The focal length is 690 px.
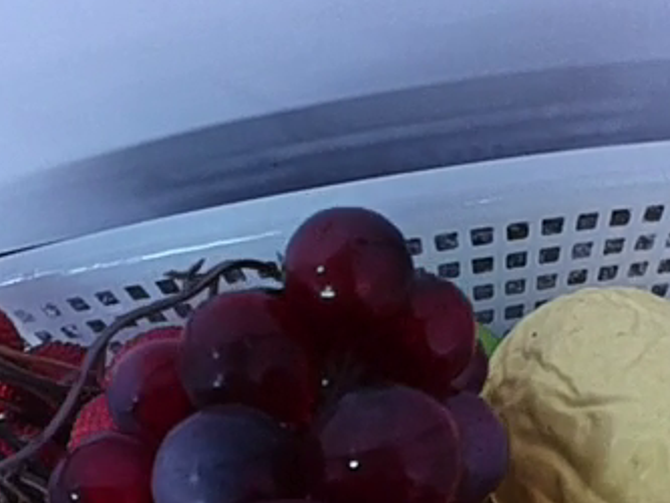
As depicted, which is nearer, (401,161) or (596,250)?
(596,250)

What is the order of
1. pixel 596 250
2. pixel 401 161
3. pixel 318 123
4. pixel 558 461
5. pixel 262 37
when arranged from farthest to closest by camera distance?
pixel 401 161
pixel 318 123
pixel 262 37
pixel 596 250
pixel 558 461

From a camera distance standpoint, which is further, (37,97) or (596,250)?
(37,97)

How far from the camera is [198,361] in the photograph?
0.103 m

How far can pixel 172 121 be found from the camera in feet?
0.863

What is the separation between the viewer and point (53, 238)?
0.330 metres

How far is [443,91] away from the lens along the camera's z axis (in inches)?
10.32

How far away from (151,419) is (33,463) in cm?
5.7

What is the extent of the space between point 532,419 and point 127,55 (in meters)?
0.179

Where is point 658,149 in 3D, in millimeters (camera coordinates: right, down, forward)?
(91, -30, 179)

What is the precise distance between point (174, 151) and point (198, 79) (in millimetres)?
46

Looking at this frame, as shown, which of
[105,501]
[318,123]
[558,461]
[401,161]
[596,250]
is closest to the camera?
[105,501]

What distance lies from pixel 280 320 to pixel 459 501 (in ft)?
0.130

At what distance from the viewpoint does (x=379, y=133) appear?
0.929ft

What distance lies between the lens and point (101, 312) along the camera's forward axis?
21.2 centimetres

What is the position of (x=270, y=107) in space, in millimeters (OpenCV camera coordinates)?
(-24, -56, 263)

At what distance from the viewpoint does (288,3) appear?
215 mm

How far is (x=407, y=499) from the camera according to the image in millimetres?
87

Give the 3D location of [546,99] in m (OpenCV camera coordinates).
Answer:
(0.086, -0.063, 0.269)

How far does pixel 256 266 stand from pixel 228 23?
86 mm

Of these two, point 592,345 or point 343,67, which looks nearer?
point 592,345

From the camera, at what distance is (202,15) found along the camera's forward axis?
215 millimetres

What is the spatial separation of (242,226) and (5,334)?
0.074 meters
